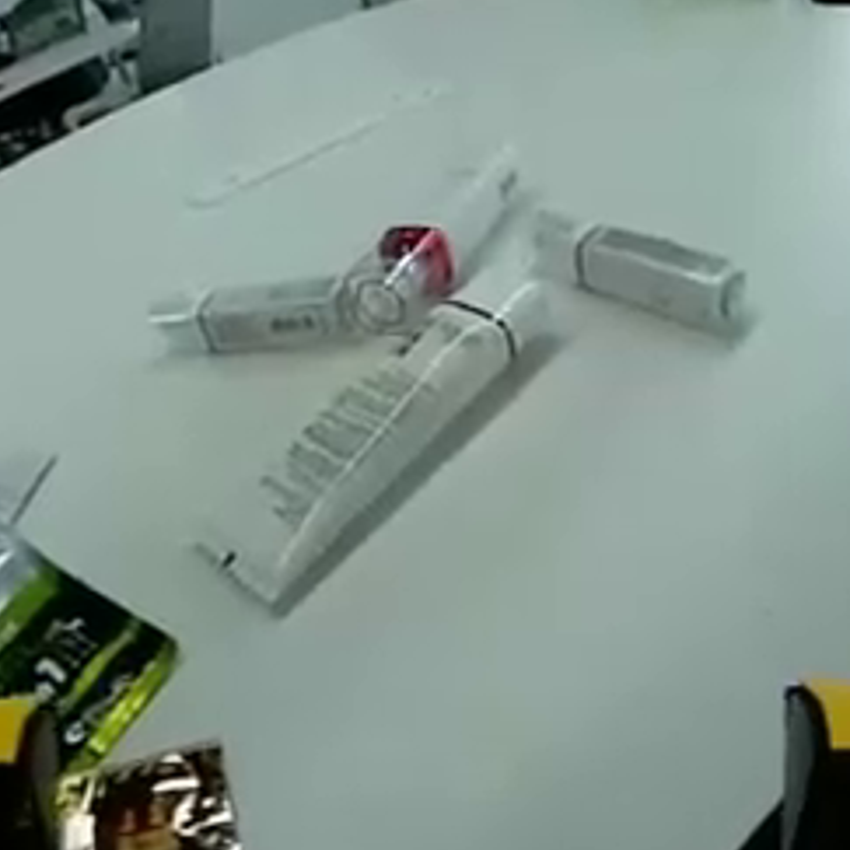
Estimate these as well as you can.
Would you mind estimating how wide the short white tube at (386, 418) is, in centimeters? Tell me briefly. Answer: The span of the short white tube at (386, 418) from edge to edge is 4 centimeters.
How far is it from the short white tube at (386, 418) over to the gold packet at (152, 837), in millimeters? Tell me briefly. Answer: The short white tube at (386, 418) and the gold packet at (152, 837) are 184 millimeters apart.
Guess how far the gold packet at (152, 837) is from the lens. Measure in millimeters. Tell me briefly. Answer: Looking through the camera, the gold packet at (152, 837) is about 190 millimeters away.
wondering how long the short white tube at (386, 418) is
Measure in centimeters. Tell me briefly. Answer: Taking its longest dimension, the short white tube at (386, 418) measures about 16 centimeters.
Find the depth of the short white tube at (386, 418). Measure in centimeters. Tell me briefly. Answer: Looking through the camera, the short white tube at (386, 418) is about 30 centimeters away.
